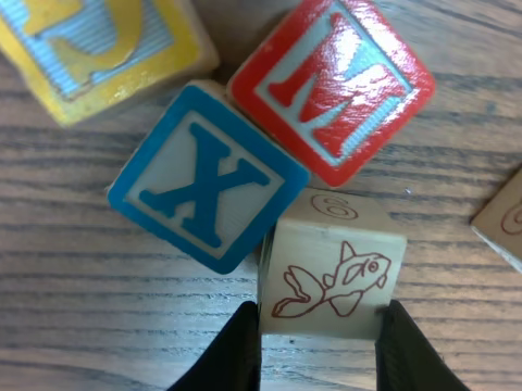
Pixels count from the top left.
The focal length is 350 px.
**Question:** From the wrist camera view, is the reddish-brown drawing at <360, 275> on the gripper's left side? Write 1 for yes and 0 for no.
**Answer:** 0

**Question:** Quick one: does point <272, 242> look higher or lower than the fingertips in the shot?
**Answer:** higher

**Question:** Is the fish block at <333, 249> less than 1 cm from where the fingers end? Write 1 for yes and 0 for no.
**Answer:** 0

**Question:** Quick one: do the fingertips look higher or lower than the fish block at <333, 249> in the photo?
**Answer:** lower

